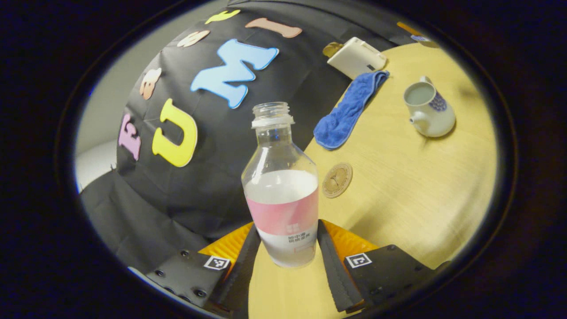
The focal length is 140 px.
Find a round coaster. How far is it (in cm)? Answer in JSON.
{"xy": [337, 180], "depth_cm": 31.9}
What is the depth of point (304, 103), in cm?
54.7
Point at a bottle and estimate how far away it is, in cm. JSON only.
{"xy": [280, 180], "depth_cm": 9.4}
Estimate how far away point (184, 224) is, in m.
0.744
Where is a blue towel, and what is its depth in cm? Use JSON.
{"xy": [335, 125], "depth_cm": 41.9}
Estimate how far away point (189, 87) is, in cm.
46.3
